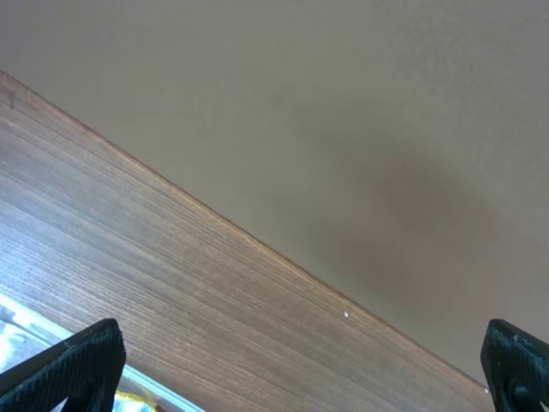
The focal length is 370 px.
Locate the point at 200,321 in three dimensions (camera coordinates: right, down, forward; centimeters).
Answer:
(-8.6, 13.5, 44.5)

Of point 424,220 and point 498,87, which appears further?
point 424,220

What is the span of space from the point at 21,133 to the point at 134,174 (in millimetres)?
131

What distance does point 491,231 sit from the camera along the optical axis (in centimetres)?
31.2

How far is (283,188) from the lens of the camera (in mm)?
397

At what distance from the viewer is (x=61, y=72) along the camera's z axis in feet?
1.365

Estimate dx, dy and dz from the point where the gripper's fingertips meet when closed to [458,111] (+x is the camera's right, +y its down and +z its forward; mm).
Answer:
(118, -98, 148)

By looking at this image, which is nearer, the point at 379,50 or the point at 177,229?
the point at 379,50

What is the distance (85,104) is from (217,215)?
0.660ft

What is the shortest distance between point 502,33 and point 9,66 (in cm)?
51.1

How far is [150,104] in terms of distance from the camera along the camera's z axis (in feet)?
1.276

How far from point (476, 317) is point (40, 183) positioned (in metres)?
0.531

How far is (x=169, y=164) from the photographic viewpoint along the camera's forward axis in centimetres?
46.2

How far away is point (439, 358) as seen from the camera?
54.1cm

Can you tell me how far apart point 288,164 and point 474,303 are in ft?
0.871

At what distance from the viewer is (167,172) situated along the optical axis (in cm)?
47.8

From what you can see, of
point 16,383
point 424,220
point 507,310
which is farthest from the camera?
point 507,310

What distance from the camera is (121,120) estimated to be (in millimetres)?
436

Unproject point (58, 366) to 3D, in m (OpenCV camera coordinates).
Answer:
(-0.042, 0.031, 0.075)

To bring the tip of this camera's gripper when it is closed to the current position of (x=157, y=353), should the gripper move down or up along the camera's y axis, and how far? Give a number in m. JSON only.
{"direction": "down", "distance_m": 0.127}

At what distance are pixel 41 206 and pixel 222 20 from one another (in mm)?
306

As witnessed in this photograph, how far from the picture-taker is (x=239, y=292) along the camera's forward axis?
1.555ft

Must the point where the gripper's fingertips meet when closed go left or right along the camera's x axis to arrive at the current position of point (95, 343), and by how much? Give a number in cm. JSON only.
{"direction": "left", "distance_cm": 4.8}

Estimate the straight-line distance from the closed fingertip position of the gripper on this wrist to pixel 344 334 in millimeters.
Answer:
441

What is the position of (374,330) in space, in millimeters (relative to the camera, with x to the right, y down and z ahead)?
(144, 178, 522)

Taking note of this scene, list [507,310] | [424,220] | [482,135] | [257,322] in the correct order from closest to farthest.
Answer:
[482,135], [424,220], [507,310], [257,322]
